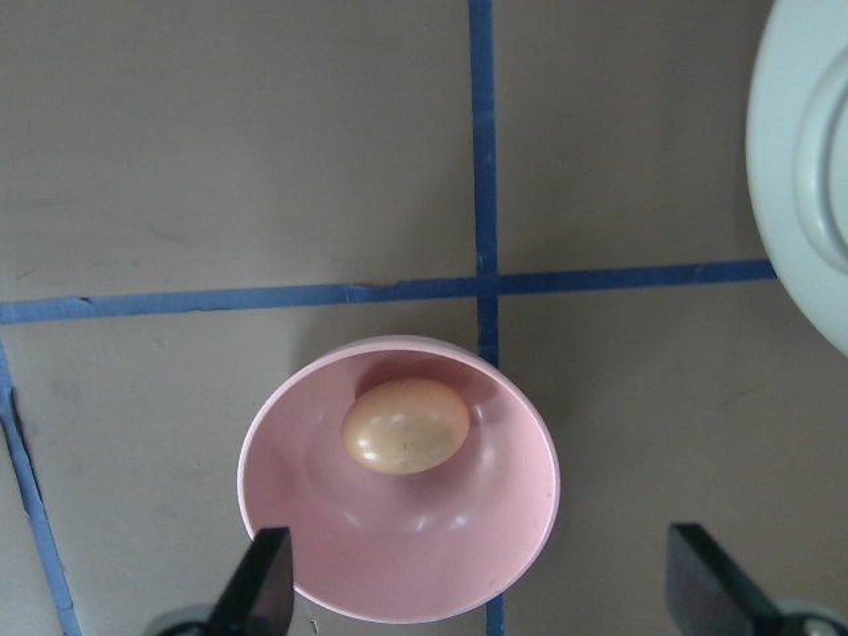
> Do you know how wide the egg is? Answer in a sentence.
That'd be about 2.3 in.
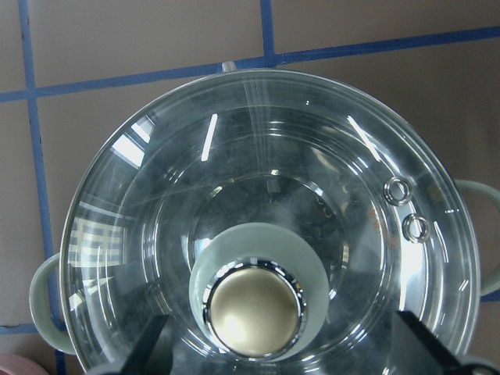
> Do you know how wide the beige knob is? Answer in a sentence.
That'd be about 1.5 in.
